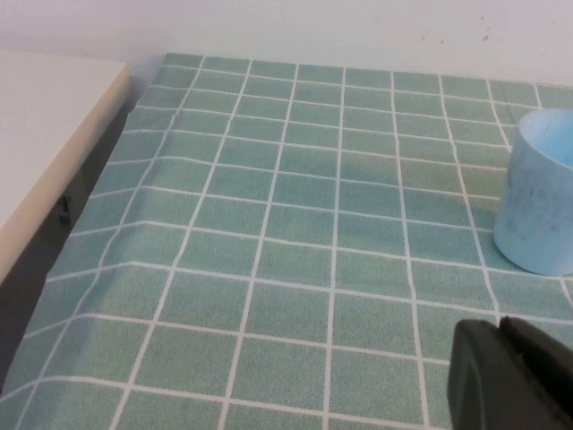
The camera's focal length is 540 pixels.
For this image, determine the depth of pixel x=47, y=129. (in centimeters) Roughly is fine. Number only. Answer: 45
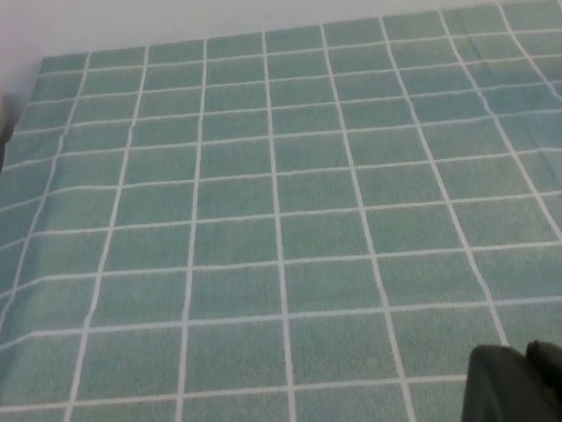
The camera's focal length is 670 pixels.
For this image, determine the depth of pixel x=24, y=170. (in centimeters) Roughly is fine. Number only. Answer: 45
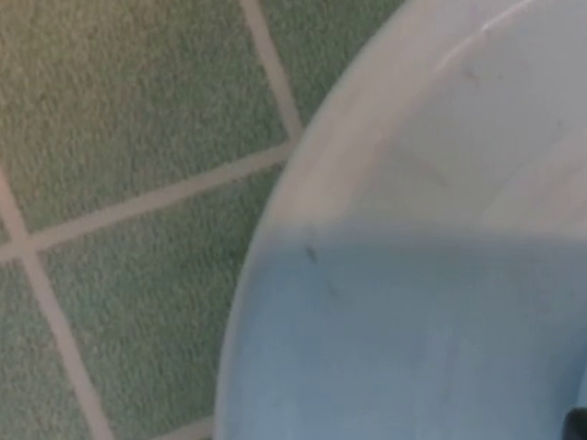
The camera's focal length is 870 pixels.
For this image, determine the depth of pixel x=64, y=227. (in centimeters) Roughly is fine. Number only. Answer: 17
